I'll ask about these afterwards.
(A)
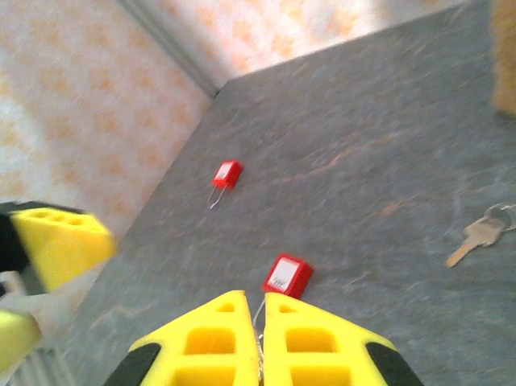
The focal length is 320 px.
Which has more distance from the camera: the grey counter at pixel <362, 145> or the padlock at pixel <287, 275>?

The grey counter, I'd say.

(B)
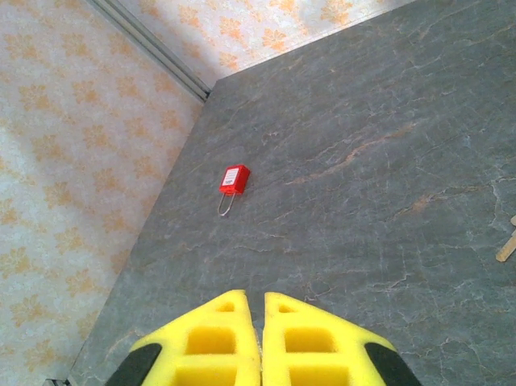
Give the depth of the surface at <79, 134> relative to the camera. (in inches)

Maybe 25.6 in.

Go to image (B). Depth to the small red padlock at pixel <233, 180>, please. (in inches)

Somewhere near 19.5 in.

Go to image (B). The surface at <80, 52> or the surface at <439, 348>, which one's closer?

It's the surface at <439, 348>.

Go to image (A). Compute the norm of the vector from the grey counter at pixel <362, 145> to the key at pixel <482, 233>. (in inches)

I'd say 7.1 in.

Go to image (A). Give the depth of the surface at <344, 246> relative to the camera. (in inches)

Roughly 13.1 in.

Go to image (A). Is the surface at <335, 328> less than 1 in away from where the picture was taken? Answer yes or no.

no

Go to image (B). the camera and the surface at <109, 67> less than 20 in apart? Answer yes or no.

no

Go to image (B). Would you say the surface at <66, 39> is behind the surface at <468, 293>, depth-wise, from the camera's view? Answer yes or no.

yes

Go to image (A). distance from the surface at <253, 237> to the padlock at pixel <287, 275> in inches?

approx 4.1 in

